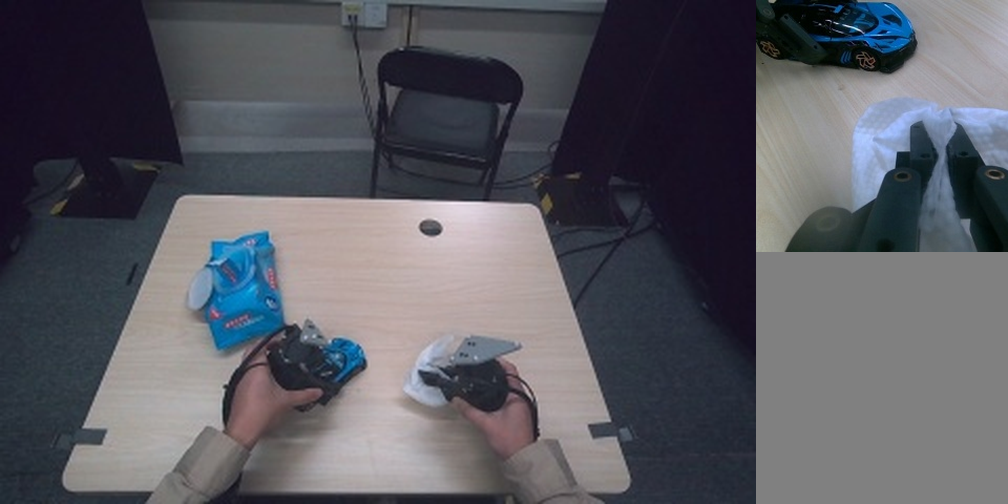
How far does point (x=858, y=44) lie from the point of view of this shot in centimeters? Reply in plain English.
That's 18.3 centimetres.
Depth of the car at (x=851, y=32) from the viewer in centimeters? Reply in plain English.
The car at (x=851, y=32) sits about 19.0 centimetres away.
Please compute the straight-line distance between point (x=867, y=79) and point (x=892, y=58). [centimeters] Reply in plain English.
My estimate is 2.7 centimetres.
